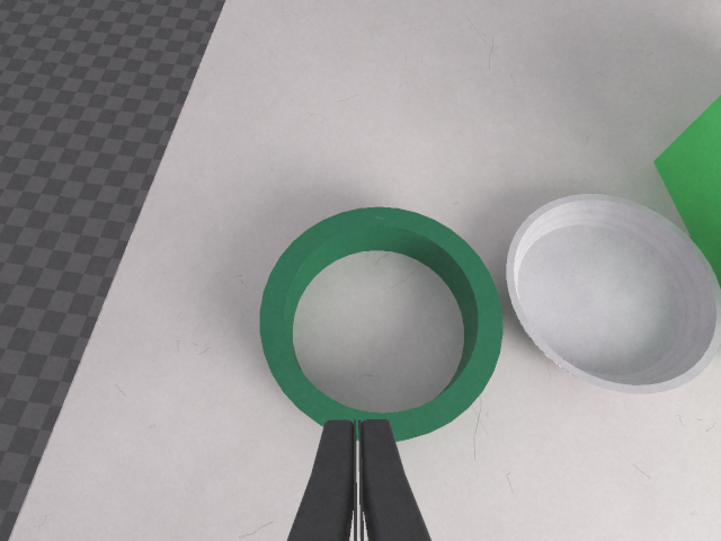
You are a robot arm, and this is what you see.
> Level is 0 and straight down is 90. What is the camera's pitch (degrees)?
~67 degrees
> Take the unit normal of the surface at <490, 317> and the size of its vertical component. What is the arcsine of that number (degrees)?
~90 degrees
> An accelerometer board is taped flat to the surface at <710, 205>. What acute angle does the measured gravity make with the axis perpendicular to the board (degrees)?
~90 degrees
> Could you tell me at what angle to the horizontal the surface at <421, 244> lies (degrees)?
~90 degrees
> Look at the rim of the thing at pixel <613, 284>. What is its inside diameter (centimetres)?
~8.4 cm
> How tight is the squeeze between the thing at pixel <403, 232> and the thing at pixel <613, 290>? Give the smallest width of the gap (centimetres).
~0.8 cm
